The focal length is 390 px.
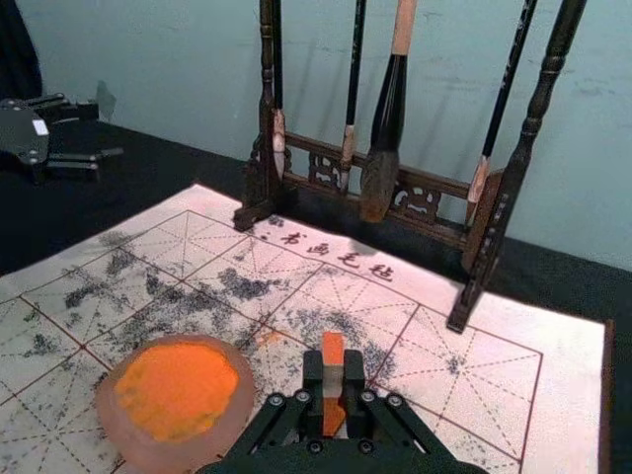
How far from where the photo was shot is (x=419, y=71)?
420 millimetres

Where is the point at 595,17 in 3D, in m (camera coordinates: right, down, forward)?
(0.239, -0.187, 0.327)

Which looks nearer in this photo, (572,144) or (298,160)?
(572,144)

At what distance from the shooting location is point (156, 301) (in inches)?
13.57

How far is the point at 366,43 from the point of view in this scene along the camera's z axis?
43.8cm

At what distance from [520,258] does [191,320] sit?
0.337 m

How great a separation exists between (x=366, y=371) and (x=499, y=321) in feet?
0.425

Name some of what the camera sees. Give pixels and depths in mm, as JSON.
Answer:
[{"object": "block", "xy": [333, 348], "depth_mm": 161}]

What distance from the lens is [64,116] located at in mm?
365

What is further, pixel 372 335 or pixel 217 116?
pixel 217 116

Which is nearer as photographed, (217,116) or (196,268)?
(196,268)

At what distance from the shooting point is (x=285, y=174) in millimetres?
429

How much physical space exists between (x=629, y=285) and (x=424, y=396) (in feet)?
0.853

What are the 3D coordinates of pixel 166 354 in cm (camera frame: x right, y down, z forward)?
(-10.5, 8.4, 27.7)

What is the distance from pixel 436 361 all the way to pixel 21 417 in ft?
0.945

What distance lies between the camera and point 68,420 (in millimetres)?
251

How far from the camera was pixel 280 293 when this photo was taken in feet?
1.162

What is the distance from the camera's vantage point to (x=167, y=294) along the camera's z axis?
1.155ft
